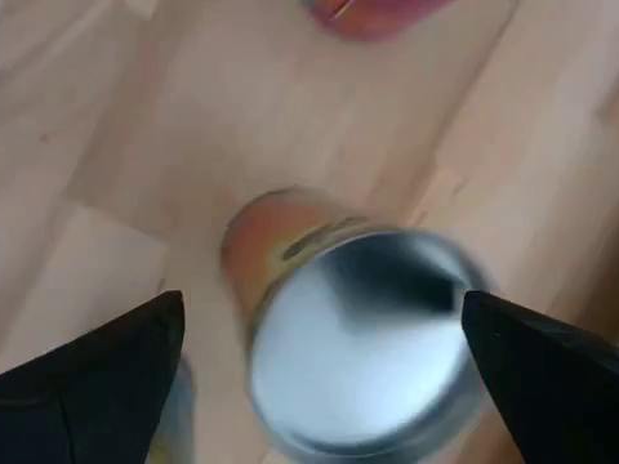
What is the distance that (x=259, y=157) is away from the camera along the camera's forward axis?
0.185 meters

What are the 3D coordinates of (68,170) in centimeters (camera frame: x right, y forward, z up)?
(-9.8, 16.5, 2.5)

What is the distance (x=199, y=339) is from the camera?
0.635 ft

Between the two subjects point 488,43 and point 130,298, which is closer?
point 130,298

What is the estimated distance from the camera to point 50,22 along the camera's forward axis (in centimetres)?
15.4

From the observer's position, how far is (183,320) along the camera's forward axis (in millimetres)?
102

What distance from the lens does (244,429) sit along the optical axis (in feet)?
0.685

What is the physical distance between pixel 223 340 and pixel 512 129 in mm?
178

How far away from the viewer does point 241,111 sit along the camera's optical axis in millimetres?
179

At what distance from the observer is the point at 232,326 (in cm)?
19.7

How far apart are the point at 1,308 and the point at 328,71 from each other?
0.173 meters

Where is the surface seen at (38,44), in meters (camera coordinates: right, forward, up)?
(-0.104, 0.154, 0.072)

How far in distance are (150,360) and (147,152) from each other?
0.113m

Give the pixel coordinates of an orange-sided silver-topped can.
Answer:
(365, 338)

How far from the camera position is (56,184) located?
0.541ft

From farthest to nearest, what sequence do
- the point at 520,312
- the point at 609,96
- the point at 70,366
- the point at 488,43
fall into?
1. the point at 609,96
2. the point at 488,43
3. the point at 520,312
4. the point at 70,366

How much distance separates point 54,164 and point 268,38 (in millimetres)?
102

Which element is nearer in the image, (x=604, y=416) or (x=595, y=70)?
(x=604, y=416)
